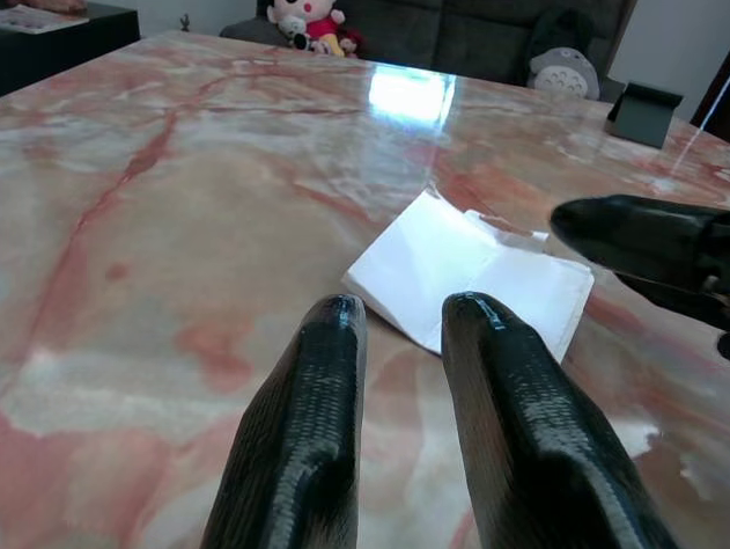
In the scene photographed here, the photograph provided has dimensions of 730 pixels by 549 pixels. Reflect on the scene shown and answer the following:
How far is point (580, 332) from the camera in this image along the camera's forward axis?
25.4cm

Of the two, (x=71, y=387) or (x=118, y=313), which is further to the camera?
(x=118, y=313)

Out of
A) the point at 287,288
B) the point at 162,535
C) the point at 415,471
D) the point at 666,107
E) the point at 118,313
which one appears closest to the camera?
the point at 162,535

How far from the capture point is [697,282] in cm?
17.2

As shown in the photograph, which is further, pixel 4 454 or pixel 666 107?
pixel 666 107

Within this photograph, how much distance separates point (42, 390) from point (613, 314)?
0.283 metres

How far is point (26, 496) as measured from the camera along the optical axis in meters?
0.144

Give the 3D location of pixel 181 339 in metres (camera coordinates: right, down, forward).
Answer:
(-0.080, 0.029, 0.206)

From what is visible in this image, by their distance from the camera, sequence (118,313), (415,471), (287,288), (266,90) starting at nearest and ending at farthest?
(415,471), (118,313), (287,288), (266,90)

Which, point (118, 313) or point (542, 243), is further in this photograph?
point (542, 243)

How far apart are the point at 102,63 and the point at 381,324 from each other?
51.2 centimetres

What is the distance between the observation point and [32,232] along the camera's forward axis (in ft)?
0.840

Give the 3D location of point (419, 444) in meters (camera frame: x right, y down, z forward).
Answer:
(0.021, 0.065, 0.179)

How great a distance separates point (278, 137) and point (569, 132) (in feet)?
1.304

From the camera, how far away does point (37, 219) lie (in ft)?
0.876

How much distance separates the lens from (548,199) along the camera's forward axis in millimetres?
404

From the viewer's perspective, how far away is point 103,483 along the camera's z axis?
0.493ft

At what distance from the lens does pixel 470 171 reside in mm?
426

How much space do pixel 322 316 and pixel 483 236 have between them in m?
0.216

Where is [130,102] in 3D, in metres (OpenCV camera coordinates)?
(-0.220, -0.161, 0.445)

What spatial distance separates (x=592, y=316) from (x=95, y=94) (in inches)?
18.58

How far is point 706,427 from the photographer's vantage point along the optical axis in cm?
20.9

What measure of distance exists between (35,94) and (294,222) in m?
0.311
